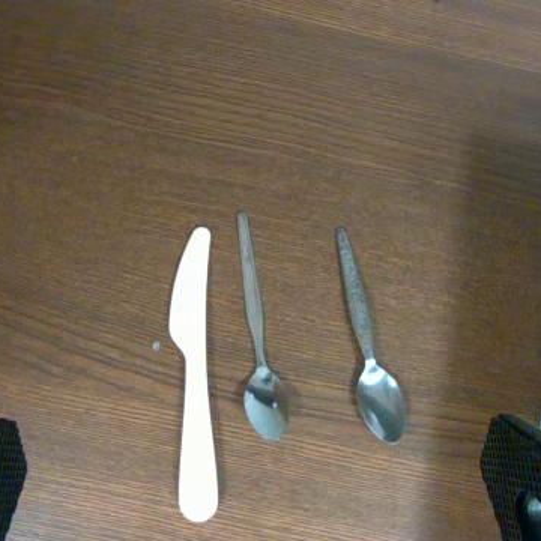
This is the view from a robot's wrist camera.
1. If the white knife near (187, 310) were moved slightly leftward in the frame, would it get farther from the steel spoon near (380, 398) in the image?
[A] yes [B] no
A
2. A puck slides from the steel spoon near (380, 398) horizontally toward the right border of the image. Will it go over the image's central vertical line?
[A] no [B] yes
A
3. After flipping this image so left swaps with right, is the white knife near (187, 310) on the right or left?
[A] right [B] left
A
